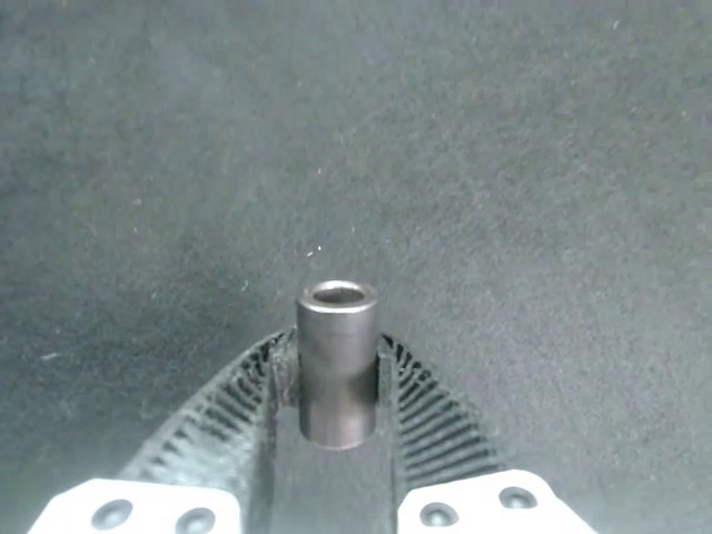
Q1. Is the point at (382, 48) less than 10 cm from the camera?
A1. no

Q2. Is the black table seen at (501, 167) less than 30 cm from the camera?
A2. yes

Q3. Is the sleeve seen at (336, 361) less than 5 cm from the camera?
A3. no

Q4. Is the point at (317, 516) less than 6.9 cm from the camera?
A4. no

Q5. Is the point at (683, 59) less than 11 cm from the camera?
A5. no

Q6. Is the point at (508, 308) less than 24 cm from the camera?
A6. yes

